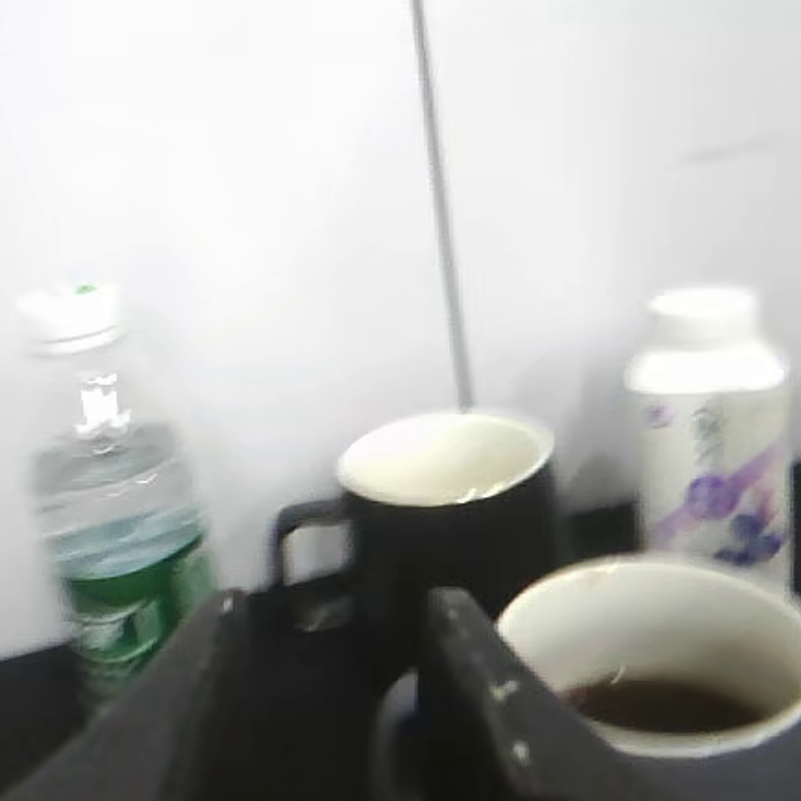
So how far away from us is the small white bottle at column 709, row 393 in this picture?
=> ~35.5 centimeters
Okay, and how long is the small white bottle at column 709, row 393?
=> ~11.1 centimeters
